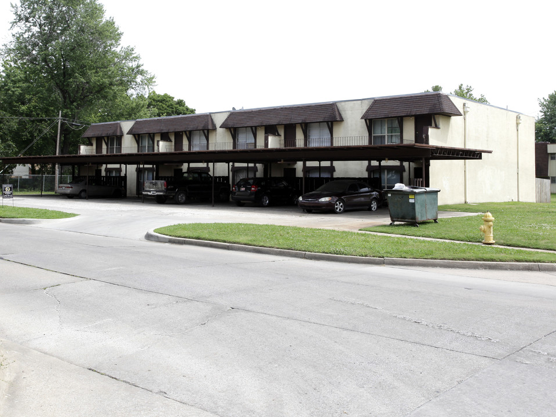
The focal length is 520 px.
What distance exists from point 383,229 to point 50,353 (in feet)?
42.2

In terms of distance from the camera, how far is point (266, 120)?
36.2 m

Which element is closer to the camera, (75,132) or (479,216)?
(479,216)

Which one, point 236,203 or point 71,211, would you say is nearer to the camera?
point 71,211

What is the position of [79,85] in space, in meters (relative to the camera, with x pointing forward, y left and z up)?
(53.37, 20.44, 12.65)

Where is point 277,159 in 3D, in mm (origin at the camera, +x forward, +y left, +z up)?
(31973, 22, 2993)

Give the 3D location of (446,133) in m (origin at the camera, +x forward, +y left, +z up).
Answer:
(31.00, -9.91, 4.42)

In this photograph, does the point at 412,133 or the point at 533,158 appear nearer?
the point at 412,133

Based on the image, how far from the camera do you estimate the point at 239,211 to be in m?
26.3

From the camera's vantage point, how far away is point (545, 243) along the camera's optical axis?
13.8 meters

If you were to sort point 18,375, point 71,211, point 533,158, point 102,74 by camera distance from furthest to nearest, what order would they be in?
point 102,74
point 533,158
point 71,211
point 18,375

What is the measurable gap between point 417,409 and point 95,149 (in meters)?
48.4

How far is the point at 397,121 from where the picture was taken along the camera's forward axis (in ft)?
104

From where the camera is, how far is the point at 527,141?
39958 millimetres

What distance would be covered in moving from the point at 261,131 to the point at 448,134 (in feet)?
42.7

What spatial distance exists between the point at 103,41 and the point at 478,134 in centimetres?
3931

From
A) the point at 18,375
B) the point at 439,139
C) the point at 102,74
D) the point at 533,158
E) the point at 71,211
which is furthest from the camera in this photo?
the point at 102,74

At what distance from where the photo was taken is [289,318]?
662 centimetres

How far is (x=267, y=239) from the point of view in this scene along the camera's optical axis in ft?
46.6

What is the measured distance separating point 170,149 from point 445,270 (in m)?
34.6

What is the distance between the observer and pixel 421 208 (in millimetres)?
17759

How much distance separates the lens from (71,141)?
194 feet

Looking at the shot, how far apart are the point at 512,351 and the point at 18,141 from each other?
195 ft
